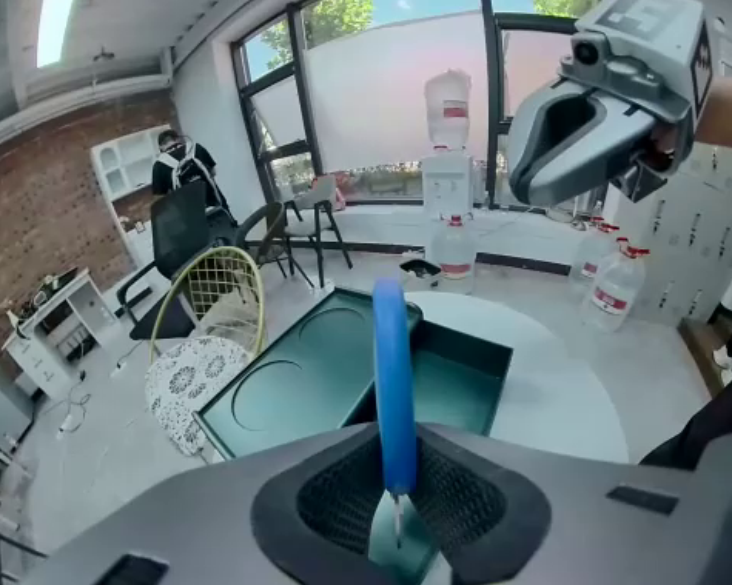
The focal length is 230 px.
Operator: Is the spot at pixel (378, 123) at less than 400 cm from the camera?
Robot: yes
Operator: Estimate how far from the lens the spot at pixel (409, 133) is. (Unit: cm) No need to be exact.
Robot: about 215 cm
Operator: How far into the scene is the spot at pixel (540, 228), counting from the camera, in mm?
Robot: about 1699 mm
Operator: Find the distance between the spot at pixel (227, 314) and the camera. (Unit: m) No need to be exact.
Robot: about 1.99 m
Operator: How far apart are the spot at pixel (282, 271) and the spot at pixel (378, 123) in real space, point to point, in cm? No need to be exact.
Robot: about 187 cm
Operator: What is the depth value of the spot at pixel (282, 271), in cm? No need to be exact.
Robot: about 239 cm
